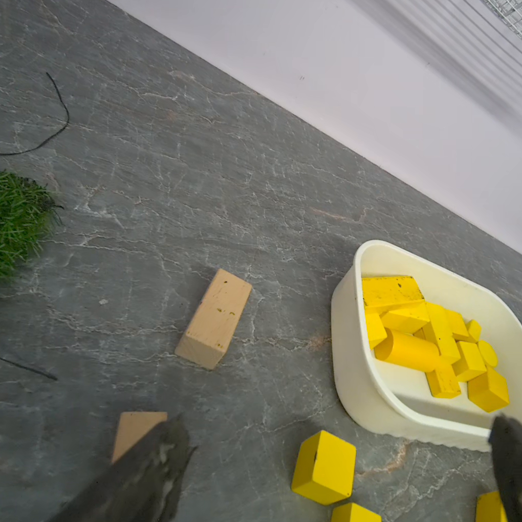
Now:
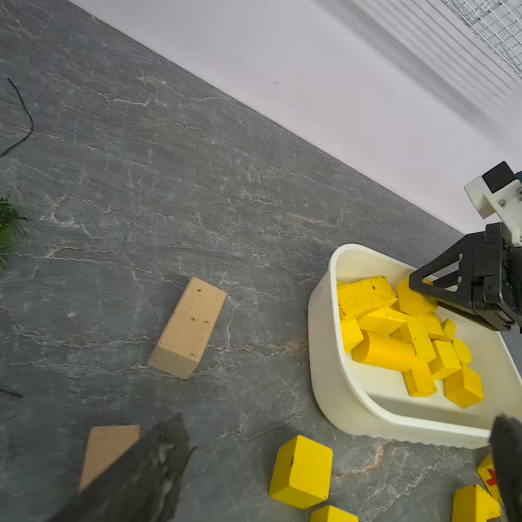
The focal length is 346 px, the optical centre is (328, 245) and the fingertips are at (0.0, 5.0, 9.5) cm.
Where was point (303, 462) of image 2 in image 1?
[326, 458]
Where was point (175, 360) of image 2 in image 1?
[202, 350]
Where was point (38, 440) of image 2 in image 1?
[71, 422]
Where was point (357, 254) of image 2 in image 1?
[382, 251]
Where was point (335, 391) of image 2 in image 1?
[359, 388]
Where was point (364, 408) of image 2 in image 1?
[388, 406]
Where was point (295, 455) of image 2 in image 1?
[318, 450]
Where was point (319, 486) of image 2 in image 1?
[341, 483]
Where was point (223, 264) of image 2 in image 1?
[248, 257]
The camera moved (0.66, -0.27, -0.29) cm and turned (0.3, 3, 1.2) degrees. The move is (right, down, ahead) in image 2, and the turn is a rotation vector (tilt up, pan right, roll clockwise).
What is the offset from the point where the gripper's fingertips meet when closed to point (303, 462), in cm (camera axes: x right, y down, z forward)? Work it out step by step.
Same point in image 1: (326, 458)
Lens distortion: small
Corrected for the turn = (326, 458) rotated by (-0.3, -3, -1.2) degrees = (312, 461)
Parallax in x = 312 - 303 = 9 px, too small to triangulate
Depth ≈ 22.9 cm
Right of the camera ≈ -1.7 cm
Down from the camera ≈ 13.5 cm
Offset = (right, down, depth) - fingertips = (-1.7, 13.5, 22.9) - (0.0, 5.0, 9.5) = (-1.7, 8.5, 13.4) cm
If I closed now, would that point be between the fingertips? no
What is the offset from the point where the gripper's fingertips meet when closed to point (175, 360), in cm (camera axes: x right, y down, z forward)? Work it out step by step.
Same point in image 1: (202, 350)
Lens distortion: small
Corrected for the turn = (202, 350) rotated by (-0.3, -3, -1.2) degrees = (183, 357)
Parallax in x = 183 - 175 = 8 px, too small to triangulate
Depth ≈ 23.0 cm
Right of the camera ≈ -10.3 cm
Down from the camera ≈ 7.2 cm
Offset = (right, down, depth) - fingertips = (-10.3, 7.2, 23.0) - (0.0, 5.0, 9.5) = (-10.3, 2.2, 13.5) cm
If I closed now, would that point be between the fingertips? no
